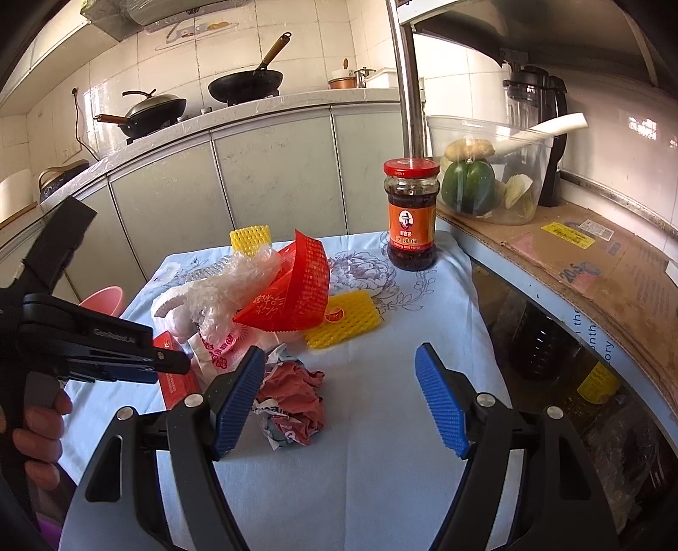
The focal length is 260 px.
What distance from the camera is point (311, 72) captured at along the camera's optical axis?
3.470 ft

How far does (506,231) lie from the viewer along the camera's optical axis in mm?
315

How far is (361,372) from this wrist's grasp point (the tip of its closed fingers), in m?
0.100

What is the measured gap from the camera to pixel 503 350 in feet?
1.928

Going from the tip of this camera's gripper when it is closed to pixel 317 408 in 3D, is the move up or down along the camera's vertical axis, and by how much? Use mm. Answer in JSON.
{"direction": "down", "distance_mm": 49}

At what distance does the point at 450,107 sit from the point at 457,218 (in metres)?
0.631

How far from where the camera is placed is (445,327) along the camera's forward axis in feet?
0.790

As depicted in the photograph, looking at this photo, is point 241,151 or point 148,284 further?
point 241,151

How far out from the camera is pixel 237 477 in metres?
0.140

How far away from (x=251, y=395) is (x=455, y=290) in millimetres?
248

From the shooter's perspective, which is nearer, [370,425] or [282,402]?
[282,402]

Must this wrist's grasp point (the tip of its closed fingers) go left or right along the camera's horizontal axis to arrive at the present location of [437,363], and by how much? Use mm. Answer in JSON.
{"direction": "right", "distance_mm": 38}

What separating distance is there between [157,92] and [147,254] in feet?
2.945

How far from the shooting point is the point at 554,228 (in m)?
0.310

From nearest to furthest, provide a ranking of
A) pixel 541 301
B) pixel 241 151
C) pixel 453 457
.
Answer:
1. pixel 453 457
2. pixel 541 301
3. pixel 241 151

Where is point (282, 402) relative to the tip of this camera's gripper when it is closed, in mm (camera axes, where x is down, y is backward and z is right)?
(42, -22, -38)

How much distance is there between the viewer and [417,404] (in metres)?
0.181

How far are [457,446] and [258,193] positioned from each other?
855 mm

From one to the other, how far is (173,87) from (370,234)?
4.376ft

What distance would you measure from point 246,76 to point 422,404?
105.5cm

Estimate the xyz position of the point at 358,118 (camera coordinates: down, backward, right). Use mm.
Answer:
(-549, -770, 63)

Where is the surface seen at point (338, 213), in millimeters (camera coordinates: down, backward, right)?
(-239, -929, -4)

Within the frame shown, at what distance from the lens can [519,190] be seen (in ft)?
1.003

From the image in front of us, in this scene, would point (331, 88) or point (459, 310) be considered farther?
point (331, 88)

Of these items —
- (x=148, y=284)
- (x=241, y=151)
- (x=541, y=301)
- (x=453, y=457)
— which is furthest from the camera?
(x=241, y=151)

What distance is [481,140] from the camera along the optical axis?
28.8 centimetres

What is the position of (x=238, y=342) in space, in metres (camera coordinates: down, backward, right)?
(0.057, -0.219, -0.091)
